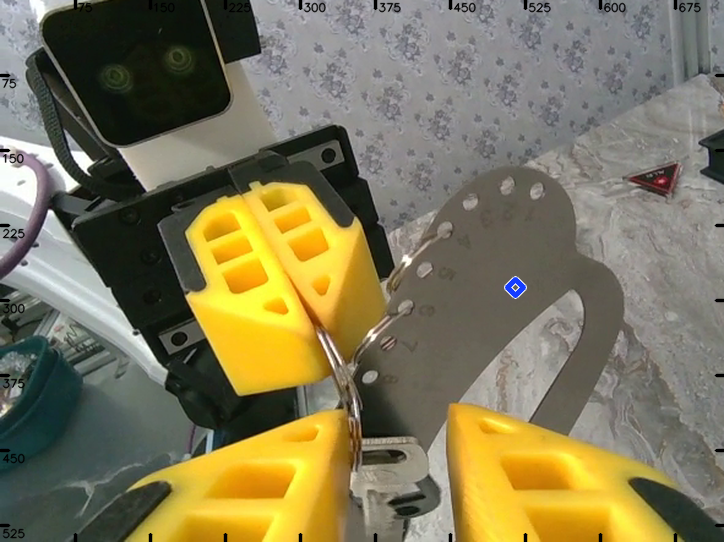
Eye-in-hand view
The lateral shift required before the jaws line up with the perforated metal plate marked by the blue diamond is 3cm right.
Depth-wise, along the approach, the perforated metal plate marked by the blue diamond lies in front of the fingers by 3cm.
